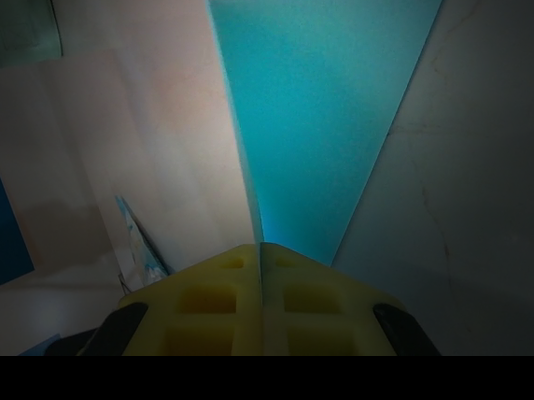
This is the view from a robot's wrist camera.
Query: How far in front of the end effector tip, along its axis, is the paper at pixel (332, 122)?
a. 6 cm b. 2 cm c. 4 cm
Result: c
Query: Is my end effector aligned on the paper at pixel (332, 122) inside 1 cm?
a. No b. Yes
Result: a
